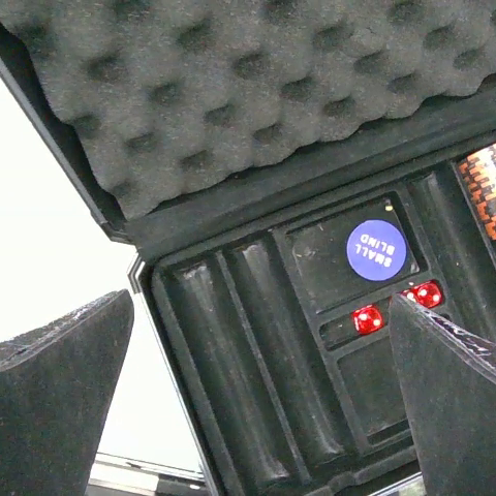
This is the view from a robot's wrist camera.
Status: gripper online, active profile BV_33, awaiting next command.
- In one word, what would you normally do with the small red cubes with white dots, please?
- Gaming
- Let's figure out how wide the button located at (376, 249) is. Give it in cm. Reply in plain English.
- Something like 4.8 centimetres.
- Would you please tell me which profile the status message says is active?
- The active profile is BV_33.
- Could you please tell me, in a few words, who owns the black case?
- Can't tell from the photo.
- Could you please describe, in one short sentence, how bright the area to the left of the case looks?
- It looks very bright and washed out to white.
